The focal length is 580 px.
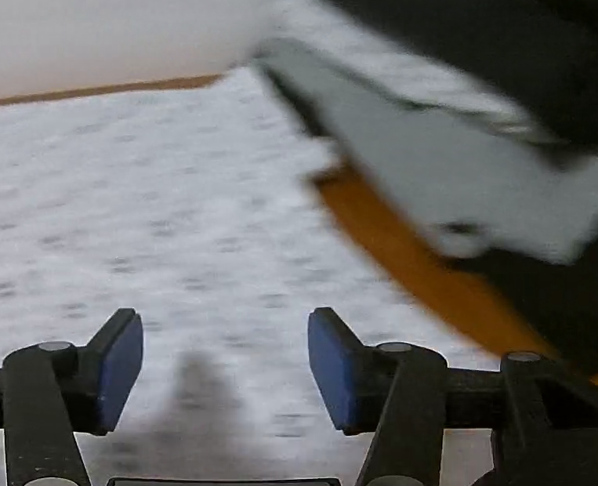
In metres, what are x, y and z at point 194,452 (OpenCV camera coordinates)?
(-0.030, 0.065, 0.171)

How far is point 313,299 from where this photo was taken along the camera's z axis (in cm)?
23.5

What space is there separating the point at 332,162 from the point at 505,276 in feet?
0.396

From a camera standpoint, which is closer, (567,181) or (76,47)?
(567,181)

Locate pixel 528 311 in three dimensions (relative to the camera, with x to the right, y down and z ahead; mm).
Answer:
(96, 30, 232)

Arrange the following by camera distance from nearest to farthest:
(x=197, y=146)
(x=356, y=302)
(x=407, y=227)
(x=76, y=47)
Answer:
(x=356, y=302)
(x=407, y=227)
(x=197, y=146)
(x=76, y=47)

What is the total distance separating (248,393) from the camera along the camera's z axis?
0.630ft

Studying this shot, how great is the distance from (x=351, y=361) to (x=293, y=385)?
0.092 metres

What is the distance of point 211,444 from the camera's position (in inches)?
6.83

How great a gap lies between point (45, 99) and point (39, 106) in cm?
3.9

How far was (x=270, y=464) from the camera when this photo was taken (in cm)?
16.9

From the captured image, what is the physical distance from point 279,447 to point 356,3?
1.022 feet

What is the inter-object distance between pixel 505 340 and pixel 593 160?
0.377ft

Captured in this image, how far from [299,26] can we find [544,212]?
0.262 m

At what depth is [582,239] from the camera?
24.6 centimetres

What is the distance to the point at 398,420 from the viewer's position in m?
0.080

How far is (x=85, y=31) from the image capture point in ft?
1.457

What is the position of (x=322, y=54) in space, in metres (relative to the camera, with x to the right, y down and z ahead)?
(0.018, -0.132, 0.398)

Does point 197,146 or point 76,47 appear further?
point 76,47

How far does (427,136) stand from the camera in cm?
29.3

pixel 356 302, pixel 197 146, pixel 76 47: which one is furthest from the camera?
pixel 76 47

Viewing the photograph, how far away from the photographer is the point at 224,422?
181 millimetres
